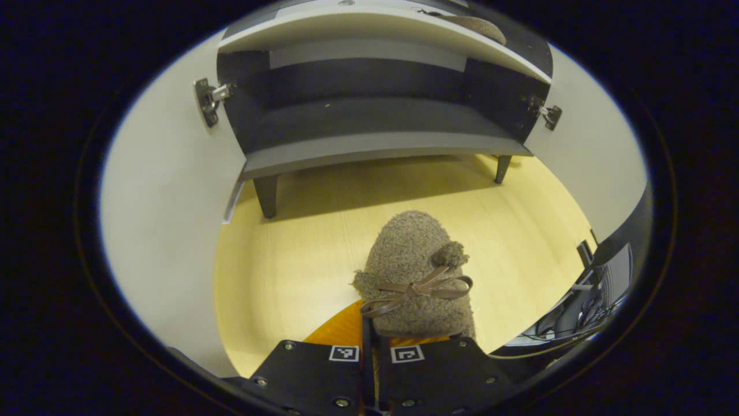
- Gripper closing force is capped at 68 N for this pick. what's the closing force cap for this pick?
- 68 N
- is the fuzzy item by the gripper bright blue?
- No, it's a brownish grey.
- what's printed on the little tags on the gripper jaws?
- They have black-and-white square marker patterns.
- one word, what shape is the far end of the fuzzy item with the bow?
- Rounded
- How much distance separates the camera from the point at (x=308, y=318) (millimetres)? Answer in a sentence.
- I'd say 152 mm.
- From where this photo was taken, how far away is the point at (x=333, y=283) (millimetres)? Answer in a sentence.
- Its depth is about 180 mm.
